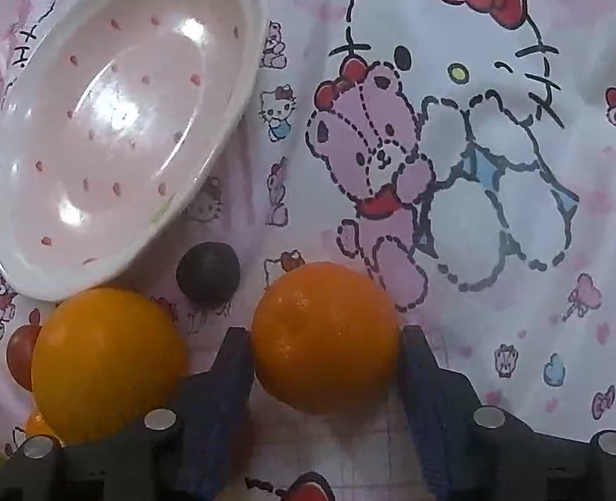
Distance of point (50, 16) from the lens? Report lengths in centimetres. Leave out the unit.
25.2
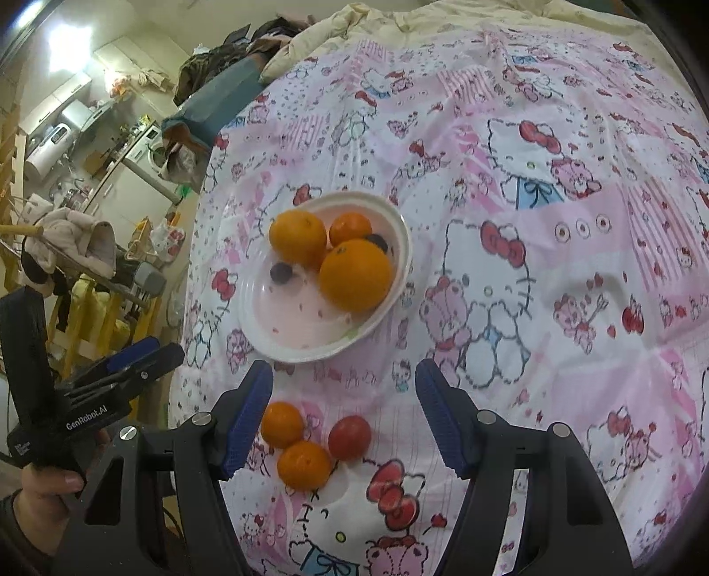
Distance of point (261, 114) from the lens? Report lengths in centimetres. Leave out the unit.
45.6
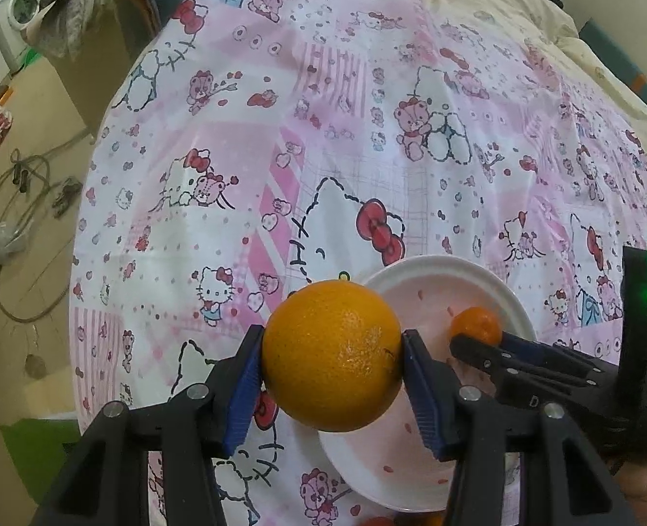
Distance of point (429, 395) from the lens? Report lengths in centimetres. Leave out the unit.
7.6
